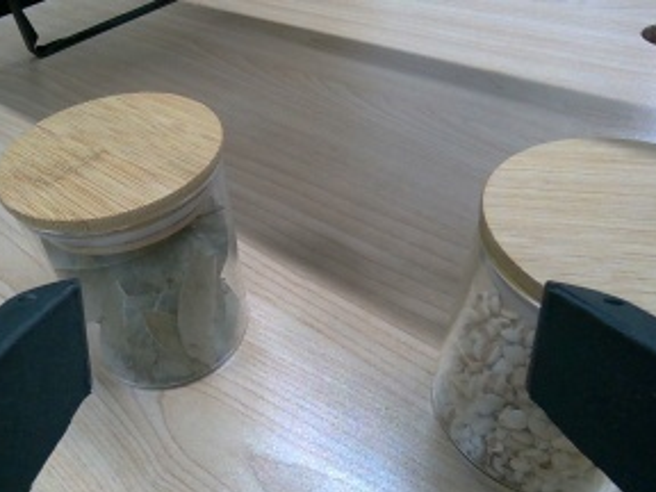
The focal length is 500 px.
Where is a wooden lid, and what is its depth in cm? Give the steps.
Location: (112, 162)
Edges: (3, 200), (220, 128)
Apparent span = √((220 − 3)² + (200 − 128)²) = 229 px
Real span ≈ 6.3 cm
Distance from the camera = focal length × real span ÷ apparent span = 500 × 6.3 ÷ 229 = 13.8 cm
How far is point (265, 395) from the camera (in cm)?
18.0
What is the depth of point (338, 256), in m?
0.225
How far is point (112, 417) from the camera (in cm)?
17.8
